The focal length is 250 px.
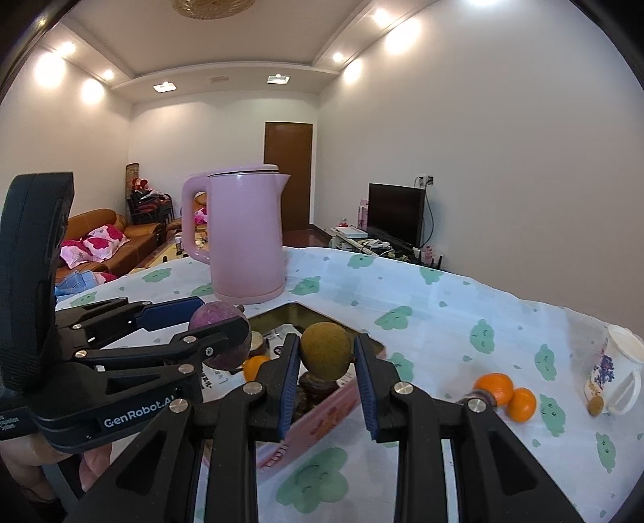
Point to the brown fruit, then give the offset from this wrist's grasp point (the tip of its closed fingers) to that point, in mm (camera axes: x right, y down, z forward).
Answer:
[326,351], offset (0, -3, -22)

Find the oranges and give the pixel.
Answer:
(495, 388)

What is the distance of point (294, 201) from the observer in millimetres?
4327

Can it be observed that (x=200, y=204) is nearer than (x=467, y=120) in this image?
No

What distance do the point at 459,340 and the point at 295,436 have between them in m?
0.272

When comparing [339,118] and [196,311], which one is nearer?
[196,311]

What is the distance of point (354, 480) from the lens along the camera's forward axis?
0.142 m

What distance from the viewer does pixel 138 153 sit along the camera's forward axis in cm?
302.2

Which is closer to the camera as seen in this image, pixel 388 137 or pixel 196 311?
pixel 196 311

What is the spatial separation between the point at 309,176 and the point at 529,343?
4467mm

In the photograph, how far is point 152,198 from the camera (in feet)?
9.911

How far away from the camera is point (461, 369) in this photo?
25.9 centimetres

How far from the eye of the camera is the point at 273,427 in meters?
0.064

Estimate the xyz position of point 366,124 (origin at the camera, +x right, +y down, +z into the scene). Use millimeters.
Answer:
(480, -1717, 2408)

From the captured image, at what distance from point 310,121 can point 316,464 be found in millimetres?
4809

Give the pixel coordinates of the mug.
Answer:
[614,370]

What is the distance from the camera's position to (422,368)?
0.268 meters

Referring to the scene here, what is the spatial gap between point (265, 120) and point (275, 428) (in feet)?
15.318

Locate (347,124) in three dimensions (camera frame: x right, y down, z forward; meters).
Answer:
(0.301, -2.032, 2.856)

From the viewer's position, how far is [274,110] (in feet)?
11.960
